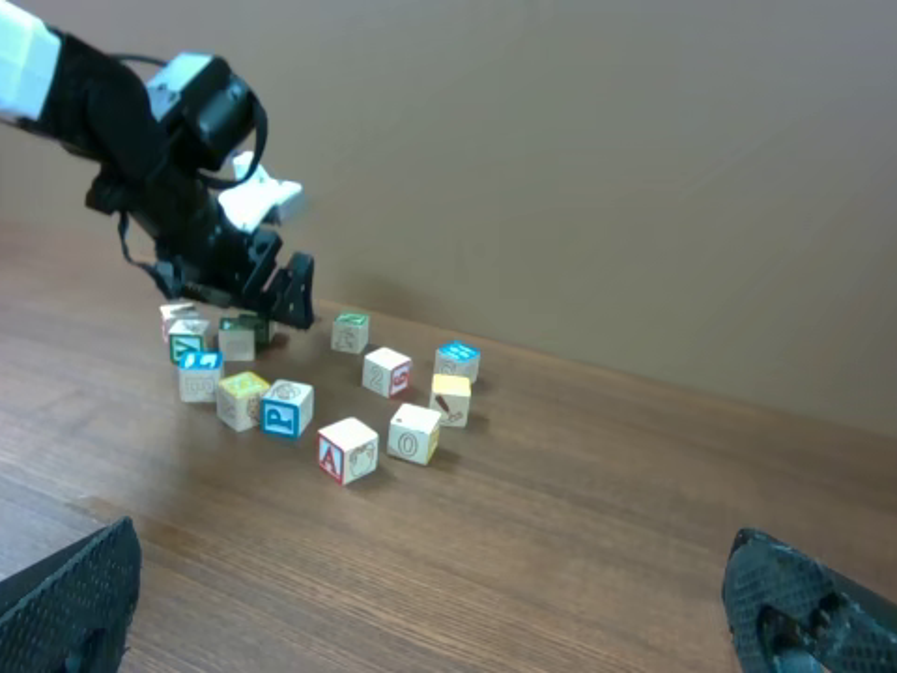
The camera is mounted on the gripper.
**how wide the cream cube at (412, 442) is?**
0.035 meters

